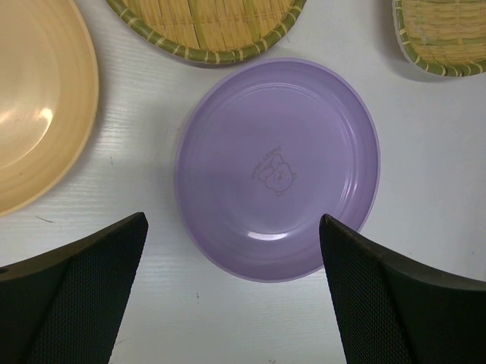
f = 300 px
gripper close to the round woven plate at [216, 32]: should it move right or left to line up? left
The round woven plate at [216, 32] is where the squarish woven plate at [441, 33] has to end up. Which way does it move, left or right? left
